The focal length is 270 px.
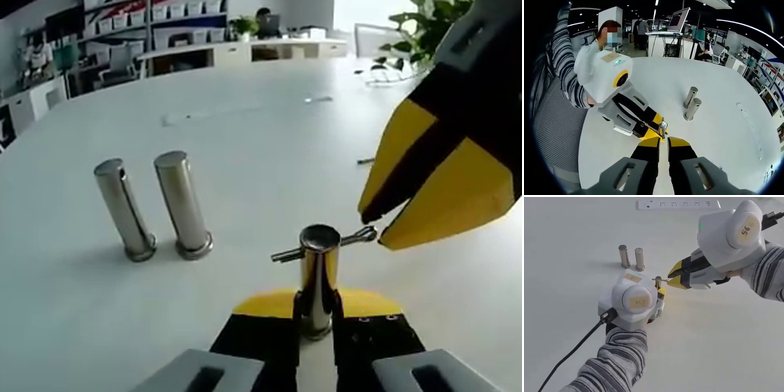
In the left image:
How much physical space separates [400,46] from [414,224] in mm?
678

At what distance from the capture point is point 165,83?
2.304 ft

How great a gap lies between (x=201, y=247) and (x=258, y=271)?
0.041m

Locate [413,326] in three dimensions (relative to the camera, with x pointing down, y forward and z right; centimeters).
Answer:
(7.1, 11.3, 7.5)

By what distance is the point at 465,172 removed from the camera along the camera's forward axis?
0.205 feet

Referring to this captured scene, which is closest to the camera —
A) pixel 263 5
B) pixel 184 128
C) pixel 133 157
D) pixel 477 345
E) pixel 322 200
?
pixel 477 345

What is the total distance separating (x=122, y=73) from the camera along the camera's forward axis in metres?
3.777

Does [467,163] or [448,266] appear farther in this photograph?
[448,266]

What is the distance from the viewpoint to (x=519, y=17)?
50mm

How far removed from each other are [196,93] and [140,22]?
4.855 meters

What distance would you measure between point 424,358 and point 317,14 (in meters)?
5.097

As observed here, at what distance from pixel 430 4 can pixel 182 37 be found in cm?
482.6

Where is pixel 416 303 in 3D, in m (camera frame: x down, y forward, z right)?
(0.063, 0.124, 0.083)

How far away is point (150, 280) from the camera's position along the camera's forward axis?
0.509 feet

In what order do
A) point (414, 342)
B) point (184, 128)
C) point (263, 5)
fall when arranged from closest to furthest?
point (414, 342) → point (184, 128) → point (263, 5)

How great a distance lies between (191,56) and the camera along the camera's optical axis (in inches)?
164.88

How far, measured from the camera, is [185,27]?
13.621 feet

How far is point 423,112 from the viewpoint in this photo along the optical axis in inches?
3.17

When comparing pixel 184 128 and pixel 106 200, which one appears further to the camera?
pixel 184 128

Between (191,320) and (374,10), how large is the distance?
3.864 metres

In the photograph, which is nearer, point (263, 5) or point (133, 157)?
point (133, 157)

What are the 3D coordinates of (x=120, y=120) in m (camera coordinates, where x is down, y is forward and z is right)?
(-0.130, 0.440, -0.267)

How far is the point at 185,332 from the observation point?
0.126 m
